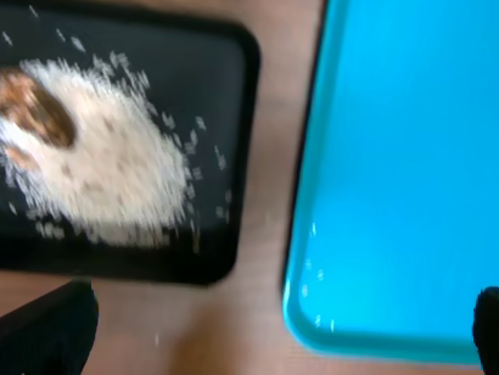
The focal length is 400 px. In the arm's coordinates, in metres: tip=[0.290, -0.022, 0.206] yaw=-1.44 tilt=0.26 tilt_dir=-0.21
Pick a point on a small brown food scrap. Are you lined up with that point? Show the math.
Small brown food scrap: pixel (22, 101)
Spot straight below the gripper: (261, 147)
Gap right in the picture ~ -0.158 m
Gap up in the picture ~ 0.035 m
Picture right, in the arm's axes = (cos(yaw), sin(yaw)) = (cos(-1.44), sin(-1.44)) = (0.130, -0.991)
Picture up, in the arm's axes = (-sin(yaw), cos(yaw)) = (0.991, 0.130)
Move = gap right * picture right + gap up * picture up = -0.158 * (0.130, -0.991) + 0.035 * (0.991, 0.130) = (0.014, 0.161) m
New position = tip + move = (0.290, -0.022) + (0.014, 0.161) = (0.304, 0.139) m
Length of the move = sqrt(0.014**2 + 0.161**2) = 0.162 m
Lined up (within 0.02 m)? 0.162 >= 0.02, so no
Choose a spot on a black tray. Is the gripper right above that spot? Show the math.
Black tray: pixel (195, 55)
Spot straight below the gripper: (261, 147)
Gap right in the picture ~ -0.047 m
Gap up in the picture ~ 0.067 m
Picture right, in the arm's axes = (cos(yaw), sin(yaw)) = (cos(-1.44), sin(-1.44)) = (0.130, -0.991)
Picture up, in the arm's axes = (-sin(yaw), cos(yaw)) = (0.991, 0.130)
Move = gap right * picture right + gap up * picture up = -0.047 * (0.130, -0.991) + 0.067 * (0.991, 0.130) = (0.060, 0.055) m
New position = tip + move = (0.290, -0.022) + (0.060, 0.055) = (0.350, 0.033) m
Length of the move = sqrt(0.060**2 + 0.055**2) = 0.081 m
Lined up (within 0.02 m)? 0.081 >= 0.02, so no
